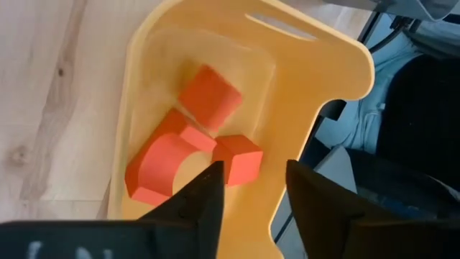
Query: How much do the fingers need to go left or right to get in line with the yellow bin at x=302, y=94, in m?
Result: 0.05 metres right.
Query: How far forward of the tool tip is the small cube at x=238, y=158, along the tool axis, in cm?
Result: 7 centimetres.
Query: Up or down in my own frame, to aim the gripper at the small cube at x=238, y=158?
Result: Down.
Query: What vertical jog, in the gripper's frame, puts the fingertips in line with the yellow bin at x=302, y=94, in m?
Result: 0.02 metres up.
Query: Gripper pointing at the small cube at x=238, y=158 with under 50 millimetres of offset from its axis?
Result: Yes.
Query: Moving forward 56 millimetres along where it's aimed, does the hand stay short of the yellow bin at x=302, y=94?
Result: Yes.
